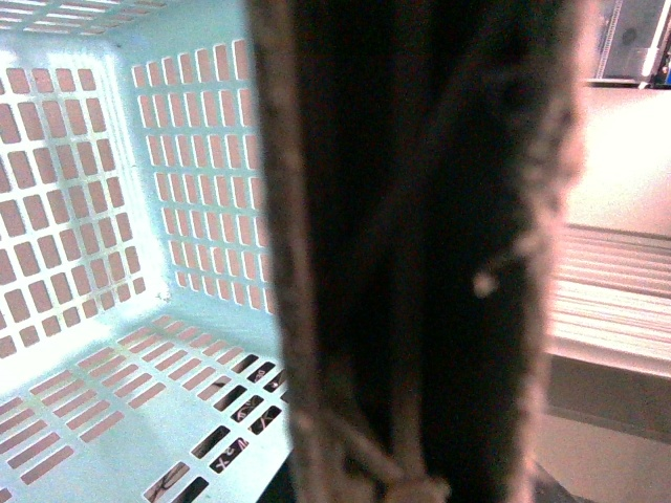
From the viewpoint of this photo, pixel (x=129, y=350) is 12.1 inches away.
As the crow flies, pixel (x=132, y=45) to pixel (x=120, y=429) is 9.6 inches.
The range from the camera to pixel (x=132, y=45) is 10.8 inches.
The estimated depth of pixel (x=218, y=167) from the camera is 11.2 inches.
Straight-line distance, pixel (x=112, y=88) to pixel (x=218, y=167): 3.7 inches.
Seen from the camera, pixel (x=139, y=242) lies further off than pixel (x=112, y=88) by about 1.8 inches.
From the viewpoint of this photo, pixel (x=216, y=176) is 11.3 inches away.
